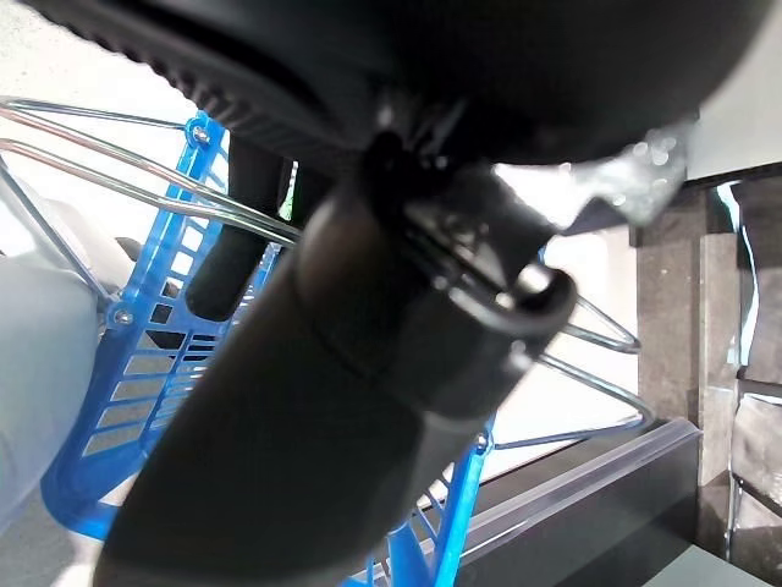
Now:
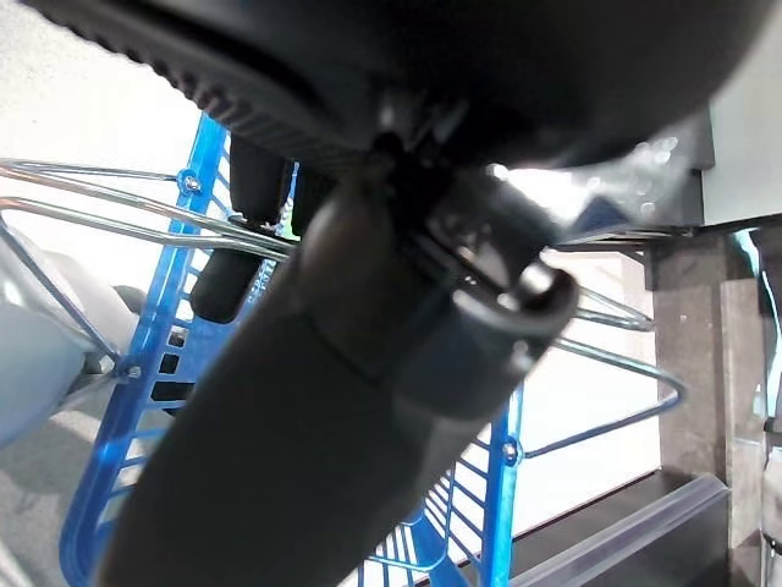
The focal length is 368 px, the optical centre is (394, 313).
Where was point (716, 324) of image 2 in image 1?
[695, 277]
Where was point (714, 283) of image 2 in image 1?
[694, 237]
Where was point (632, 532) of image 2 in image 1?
[606, 468]
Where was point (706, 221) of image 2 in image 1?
[689, 176]
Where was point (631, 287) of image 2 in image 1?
[615, 244]
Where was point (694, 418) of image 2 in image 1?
[670, 367]
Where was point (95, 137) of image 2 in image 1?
[83, 89]
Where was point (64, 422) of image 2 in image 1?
hidden
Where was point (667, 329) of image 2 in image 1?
[648, 284]
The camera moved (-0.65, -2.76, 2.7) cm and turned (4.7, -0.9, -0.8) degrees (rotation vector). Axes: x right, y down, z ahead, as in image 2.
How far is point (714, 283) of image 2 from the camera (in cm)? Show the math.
Match in image 1: (694, 237)
Lens distortion: small
Corrected for the turn = (694, 237) rotated by (-4.7, 0.9, 0.8) degrees = (701, 271)
Disparity in x = 701 - 714 = -13 px
Pixels from centre = 701 - 394 = 307 px
Depth = (focal length × move right - pixels from centre × move ahead) / disparity = (368 × (-0.65) - 307 × 2.7) / (-13) = (-239.2 - 828.9) / (-13) = -1068.1 / (-13) = 82.2 cm
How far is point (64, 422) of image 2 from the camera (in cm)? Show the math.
Match in image 1: hidden, so can't triangulate
Depth by eye ≈ 43.1 cm
